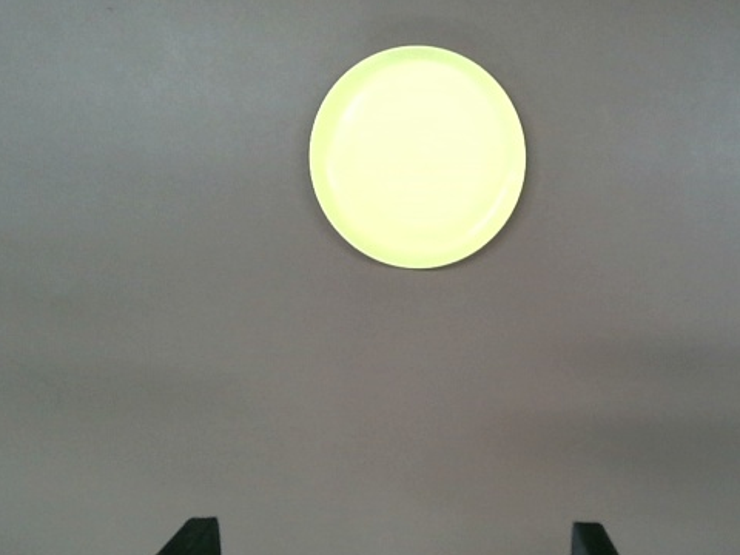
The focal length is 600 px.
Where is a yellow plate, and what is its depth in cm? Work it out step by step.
Pixel: (418, 154)
Edge pixels: (417, 47), (417, 267)
Span in pixels = 267 - 47 = 220 px
Real span ≈ 18.6 cm
Distance from the camera = focal length * real span / span in pixels = 600 * 18.6 / 220 = 50.7 cm
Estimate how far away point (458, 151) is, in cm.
52.0
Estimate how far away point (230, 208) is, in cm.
54.2
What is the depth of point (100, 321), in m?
0.57
